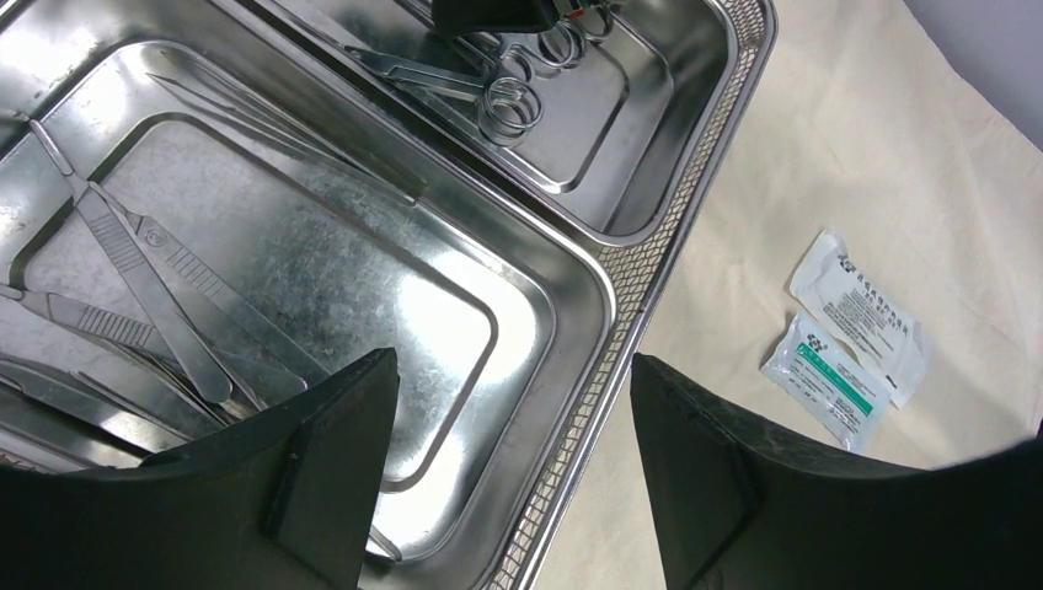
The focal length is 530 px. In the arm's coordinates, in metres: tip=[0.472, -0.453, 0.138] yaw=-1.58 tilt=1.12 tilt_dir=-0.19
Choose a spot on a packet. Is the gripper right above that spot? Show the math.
Packet: pixel (813, 369)
Going straight down, the gripper lands at: (435, 382)
Gap right in the picture ≈ 0.238 m
Gap up in the picture ≈ 0.012 m
Picture right, in the arm's axes = (cos(yaw), sin(yaw)) = (cos(-1.58), sin(-1.58)) = (-0.009, -1.000)
Picture up, in the arm's axes = (-sin(yaw), cos(yaw)) = (1.000, -0.009)
Move = gap right * picture right + gap up * picture up = 0.238 * (-0.009, -1.000) + 0.012 * (1.000, -0.009) = (0.010, -0.238) m
Goal = tip + move = (0.472, -0.453) + (0.010, -0.238) = (0.482, -0.691) m
Distance to move = sqrt(0.010^2 + (-0.238)^2) = 0.238 m
Lined up (within 0.02 m)? 0.238 >= 0.02, so no
